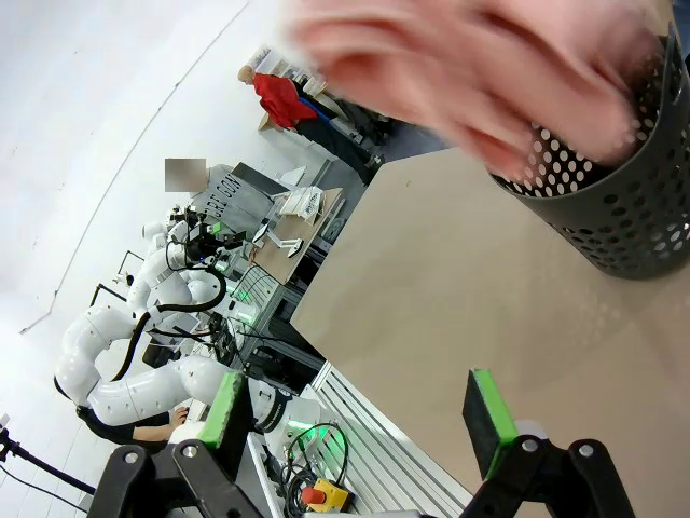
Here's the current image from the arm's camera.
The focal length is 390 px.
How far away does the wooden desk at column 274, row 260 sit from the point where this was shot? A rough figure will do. 2.43 m.
